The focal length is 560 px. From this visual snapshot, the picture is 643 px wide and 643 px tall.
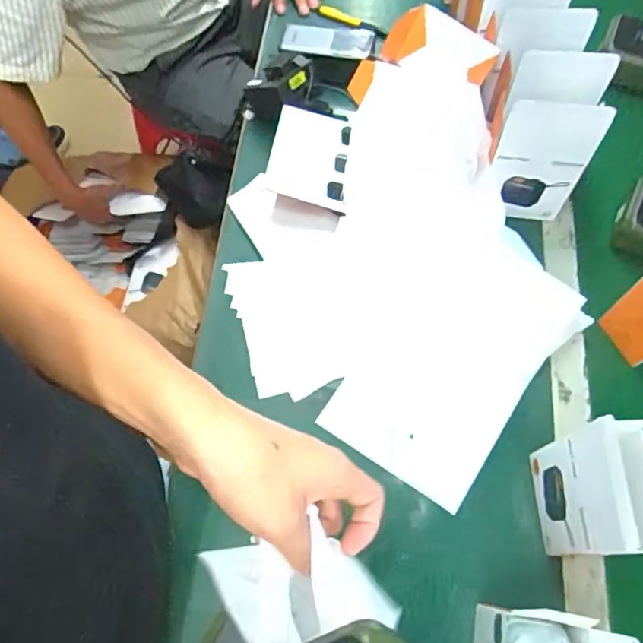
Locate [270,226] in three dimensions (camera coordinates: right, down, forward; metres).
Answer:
(-0.065, -0.122, 0.717)

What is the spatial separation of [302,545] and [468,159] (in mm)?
456

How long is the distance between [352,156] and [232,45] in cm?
65.2

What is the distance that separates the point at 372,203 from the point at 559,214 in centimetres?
23.4

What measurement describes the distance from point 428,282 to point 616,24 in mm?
477

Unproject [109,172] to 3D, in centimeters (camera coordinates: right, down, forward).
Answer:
(-44.6, -31.3, 118.7)

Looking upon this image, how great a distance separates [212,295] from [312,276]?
129mm

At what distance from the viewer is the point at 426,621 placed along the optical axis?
0.52 metres

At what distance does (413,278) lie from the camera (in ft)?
2.10

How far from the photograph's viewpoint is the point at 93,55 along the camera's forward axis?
1.10m

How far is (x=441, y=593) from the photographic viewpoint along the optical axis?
0.54m

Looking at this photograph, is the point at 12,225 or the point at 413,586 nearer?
the point at 12,225

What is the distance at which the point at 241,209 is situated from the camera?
0.72 meters

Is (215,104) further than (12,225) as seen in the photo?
Yes

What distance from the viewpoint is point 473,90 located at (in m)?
0.59

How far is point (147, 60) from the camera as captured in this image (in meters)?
1.10

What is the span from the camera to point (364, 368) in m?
0.63

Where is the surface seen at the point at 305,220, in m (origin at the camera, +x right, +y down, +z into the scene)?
(-0.021, -0.128, 0.712)

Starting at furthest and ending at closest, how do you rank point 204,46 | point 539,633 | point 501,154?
point 204,46
point 501,154
point 539,633

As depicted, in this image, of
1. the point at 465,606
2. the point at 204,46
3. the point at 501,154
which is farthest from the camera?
the point at 204,46

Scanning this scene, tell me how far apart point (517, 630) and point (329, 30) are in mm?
740

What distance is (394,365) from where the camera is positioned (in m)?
0.63

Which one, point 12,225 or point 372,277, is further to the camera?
point 372,277
